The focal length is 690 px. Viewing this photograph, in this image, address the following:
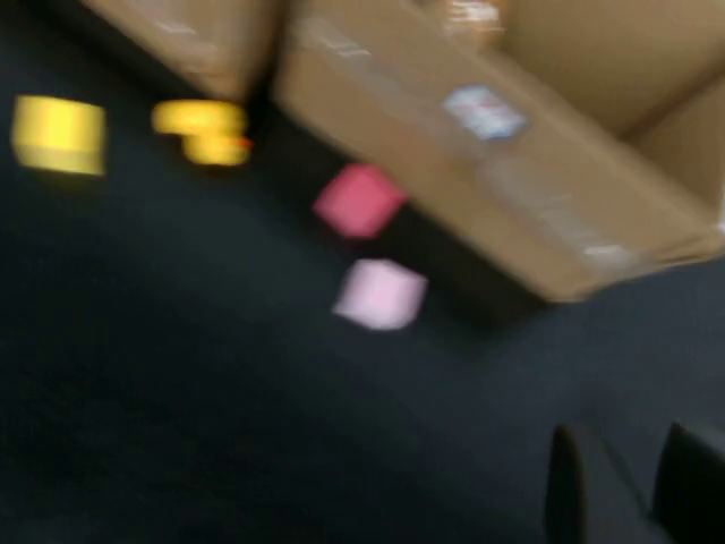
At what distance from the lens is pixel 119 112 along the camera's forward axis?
1.680ft

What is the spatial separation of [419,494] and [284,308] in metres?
0.170

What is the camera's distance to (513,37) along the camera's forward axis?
1.997 ft

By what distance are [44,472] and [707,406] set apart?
1.767 ft

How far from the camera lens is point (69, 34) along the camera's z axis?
51.3 centimetres

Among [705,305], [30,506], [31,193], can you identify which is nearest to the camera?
[30,506]

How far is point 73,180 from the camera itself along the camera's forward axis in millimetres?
490

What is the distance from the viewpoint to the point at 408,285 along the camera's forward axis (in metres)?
0.520

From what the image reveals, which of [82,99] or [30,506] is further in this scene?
[82,99]

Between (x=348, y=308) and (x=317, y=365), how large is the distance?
2.04 inches

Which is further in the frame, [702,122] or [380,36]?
[702,122]

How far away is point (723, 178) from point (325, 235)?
28.1cm

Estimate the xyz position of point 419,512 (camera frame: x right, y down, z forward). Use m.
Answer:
(0.043, 0.165, 0.503)

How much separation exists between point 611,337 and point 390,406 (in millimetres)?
221

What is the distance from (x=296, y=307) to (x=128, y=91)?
0.204 meters

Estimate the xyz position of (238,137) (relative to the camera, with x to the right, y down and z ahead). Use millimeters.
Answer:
(-96, -117, 542)

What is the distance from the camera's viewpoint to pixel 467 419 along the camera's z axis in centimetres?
53.8

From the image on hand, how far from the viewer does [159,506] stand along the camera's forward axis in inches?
17.62

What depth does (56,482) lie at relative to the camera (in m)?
0.434

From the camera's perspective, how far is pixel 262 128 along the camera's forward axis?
55.4cm

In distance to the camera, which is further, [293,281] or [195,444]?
[293,281]

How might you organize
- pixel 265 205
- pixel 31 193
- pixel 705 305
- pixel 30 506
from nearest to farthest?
pixel 30 506 < pixel 31 193 < pixel 265 205 < pixel 705 305

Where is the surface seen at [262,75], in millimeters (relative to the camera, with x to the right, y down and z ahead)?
(-80, -172, 560)
